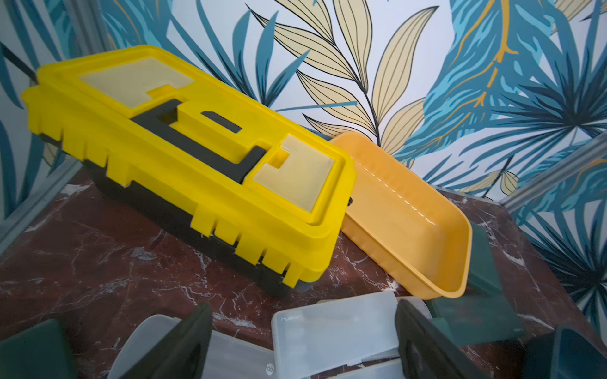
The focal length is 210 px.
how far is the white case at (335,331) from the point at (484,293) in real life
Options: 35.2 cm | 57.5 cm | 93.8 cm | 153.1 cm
35.2 cm
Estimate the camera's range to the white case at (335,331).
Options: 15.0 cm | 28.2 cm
28.2 cm
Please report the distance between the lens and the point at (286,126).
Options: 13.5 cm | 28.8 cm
28.8 cm
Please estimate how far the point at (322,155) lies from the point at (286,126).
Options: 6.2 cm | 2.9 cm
6.2 cm
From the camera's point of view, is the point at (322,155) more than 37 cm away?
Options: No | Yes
No
